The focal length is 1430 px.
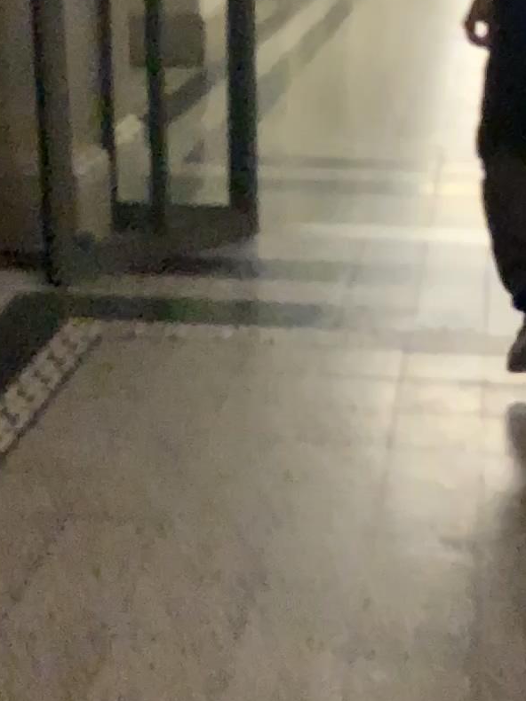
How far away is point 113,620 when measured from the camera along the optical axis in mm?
2434

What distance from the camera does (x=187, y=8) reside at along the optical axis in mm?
4619

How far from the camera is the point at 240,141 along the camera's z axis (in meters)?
4.69

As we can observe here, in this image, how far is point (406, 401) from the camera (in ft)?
10.8

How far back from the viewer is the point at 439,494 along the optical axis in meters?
2.86

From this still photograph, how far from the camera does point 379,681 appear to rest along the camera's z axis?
2265mm

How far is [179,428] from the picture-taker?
3.17 meters
